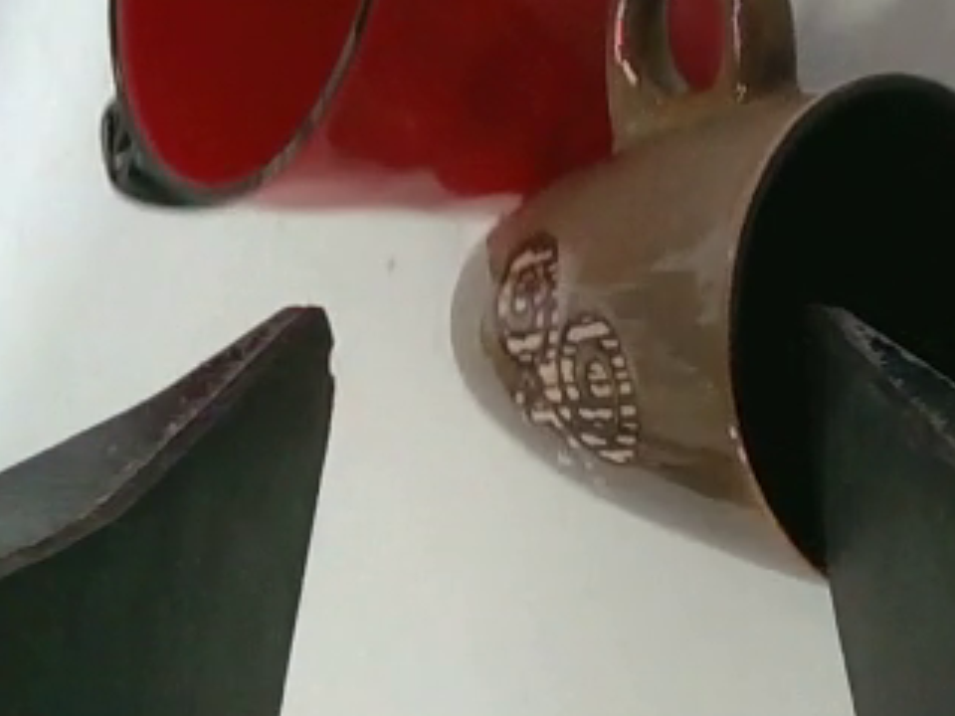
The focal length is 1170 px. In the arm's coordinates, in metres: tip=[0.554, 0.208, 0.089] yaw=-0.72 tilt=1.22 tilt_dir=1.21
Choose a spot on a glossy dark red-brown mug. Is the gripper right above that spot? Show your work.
Glossy dark red-brown mug: at (314, 37)
Where the gripper would land: (561, 327)
Offset right in the image: about -0.076 m
Offset up in the image: about 0.060 m
Image right, in the arm's axes = (cos(yaw), sin(yaw)) = (cos(-0.72), sin(-0.72)) = (0.752, -0.659)
Image up, in the arm's axes = (-sin(yaw), cos(yaw)) = (0.659, 0.752)
Move = offset right * image right + offset up * image up = -0.076 * (0.752, -0.659) + 0.060 * (0.659, 0.752) = (-0.018, 0.095) m
Target = tip + move = (0.554, 0.208) + (-0.018, 0.095) = (0.536, 0.303) m
Length of the move = sqrt((-0.018)^2 + 0.095^2) = 0.097 m
Lined up (within 0.02 m)? 0.097 >= 0.02, so no
